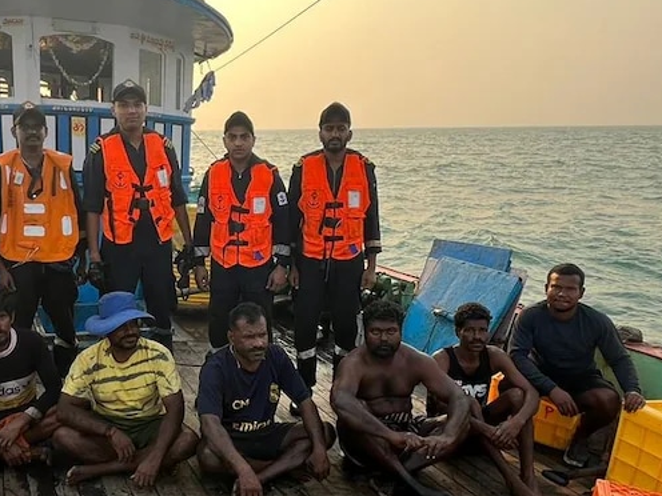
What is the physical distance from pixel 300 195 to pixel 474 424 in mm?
2107

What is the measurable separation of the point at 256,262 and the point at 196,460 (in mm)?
1595

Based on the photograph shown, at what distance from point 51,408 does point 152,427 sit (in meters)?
0.66

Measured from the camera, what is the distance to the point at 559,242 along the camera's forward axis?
2501cm

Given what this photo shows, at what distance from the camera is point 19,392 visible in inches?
153

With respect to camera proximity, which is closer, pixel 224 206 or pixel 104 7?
pixel 224 206

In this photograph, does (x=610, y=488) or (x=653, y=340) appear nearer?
(x=610, y=488)

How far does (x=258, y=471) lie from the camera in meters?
3.91

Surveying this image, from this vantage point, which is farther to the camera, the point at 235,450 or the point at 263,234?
the point at 263,234

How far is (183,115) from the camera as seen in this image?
9140 mm

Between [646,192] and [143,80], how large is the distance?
3633 centimetres

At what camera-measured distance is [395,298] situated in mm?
8382

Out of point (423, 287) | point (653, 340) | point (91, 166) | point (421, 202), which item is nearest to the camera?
point (91, 166)

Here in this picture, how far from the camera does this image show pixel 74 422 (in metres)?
3.79

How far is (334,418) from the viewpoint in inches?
206

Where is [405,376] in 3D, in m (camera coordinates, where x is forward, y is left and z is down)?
(4.19, -0.44, 0.83)

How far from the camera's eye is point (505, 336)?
6.08m

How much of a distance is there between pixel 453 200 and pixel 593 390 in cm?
3184

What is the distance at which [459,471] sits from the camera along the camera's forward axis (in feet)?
14.8

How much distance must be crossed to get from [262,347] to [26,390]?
165 cm

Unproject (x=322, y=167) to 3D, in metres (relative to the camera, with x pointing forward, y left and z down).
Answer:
(5.08, 0.10, -0.61)

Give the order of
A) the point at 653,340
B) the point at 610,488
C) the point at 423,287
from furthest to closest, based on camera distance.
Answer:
the point at 653,340, the point at 423,287, the point at 610,488

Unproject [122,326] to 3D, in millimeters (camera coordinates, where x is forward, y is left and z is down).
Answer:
(3669, 1252, 464)
